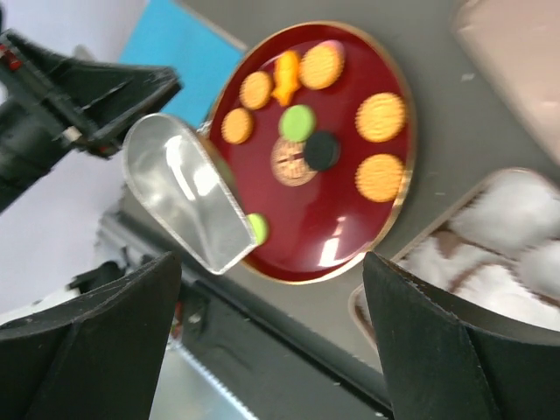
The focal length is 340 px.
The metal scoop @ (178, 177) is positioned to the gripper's left.
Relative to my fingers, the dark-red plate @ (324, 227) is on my right.
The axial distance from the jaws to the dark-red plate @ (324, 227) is 16.0 centimetres.
